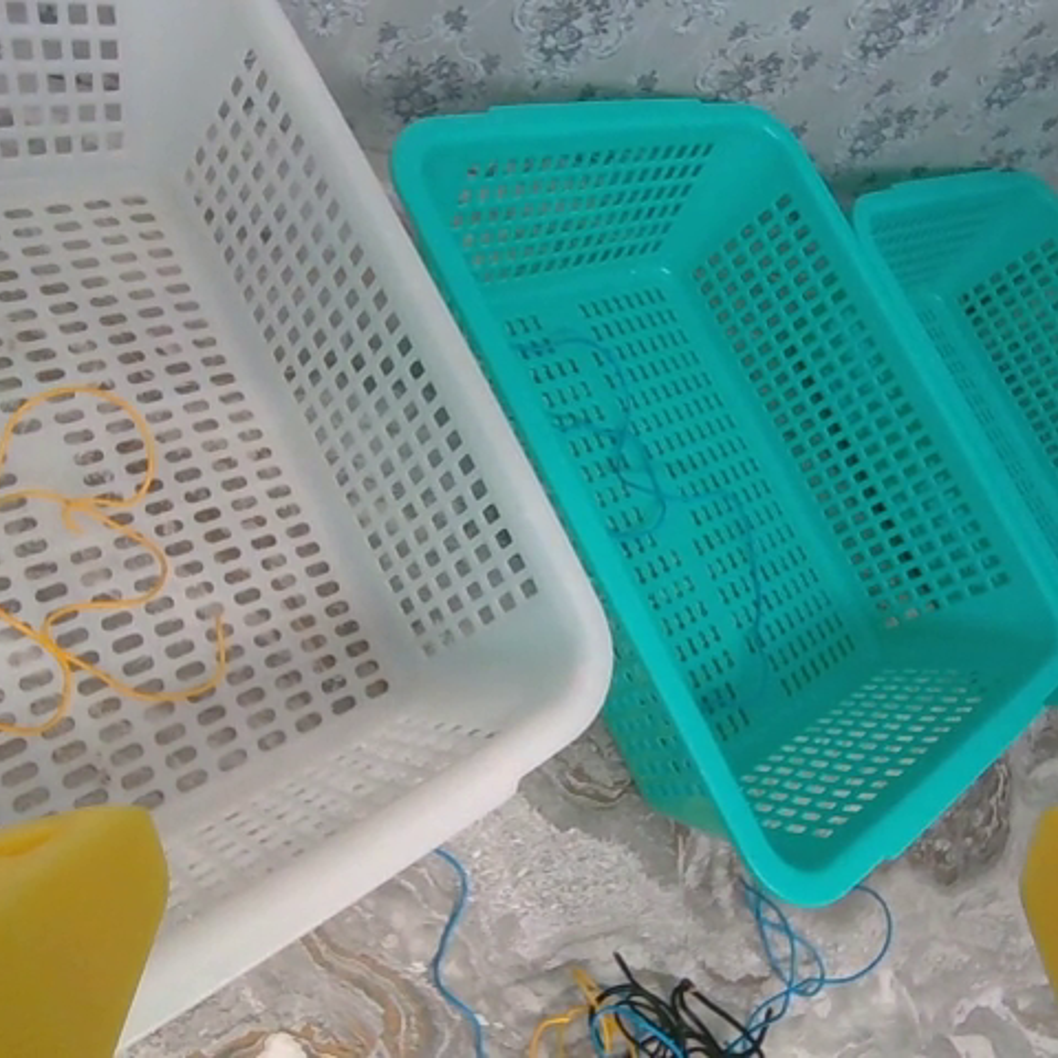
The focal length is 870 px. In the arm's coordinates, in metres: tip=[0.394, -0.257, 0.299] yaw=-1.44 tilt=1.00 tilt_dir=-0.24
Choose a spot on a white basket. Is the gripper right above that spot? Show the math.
White basket: at (124, 197)
Where the gripper would land: (273, 913)
Offset right in the image ~ -0.095 m
Offset up in the image ~ 0.297 m
Image right, in the arm's axes = (cos(yaw), sin(yaw)) = (cos(-1.44), sin(-1.44)) = (0.130, -0.991)
Image up, in the arm's axes = (-sin(yaw), cos(yaw)) = (0.991, 0.130)
Move = offset right * image right + offset up * image up = -0.095 * (0.130, -0.991) + 0.297 * (0.991, 0.130) = (0.282, 0.133) m
Goal = tip + move = (0.394, -0.257) + (0.282, 0.133) = (0.676, -0.124) m
Distance to move = sqrt(0.282**2 + 0.133**2) = 0.312 m
Lined up (within 0.02 m)? 0.312 >= 0.02, so no
